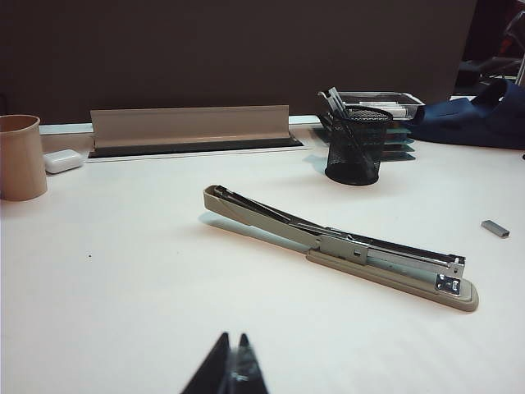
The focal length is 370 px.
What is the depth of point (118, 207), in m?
0.475
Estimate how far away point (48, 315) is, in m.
0.312
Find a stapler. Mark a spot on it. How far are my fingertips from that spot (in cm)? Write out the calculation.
Where the fingertips would meet: pixel (233, 347), depth: about 9.5 cm
Stapler: pixel (344, 246), depth: about 37.3 cm
Ahead = object depth - fingertip depth = 37.3 - 9.5 = 27.8 cm
Right of the fingertips: about 8.4 cm
Down from the fingertips: about 1.1 cm
Distance = sqrt(ahead^2 + right^2 + down^2) = sqrt(27.8^2 + 8.4^2 + 1.1^2) = 29.1 cm
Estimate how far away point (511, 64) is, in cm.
119.7
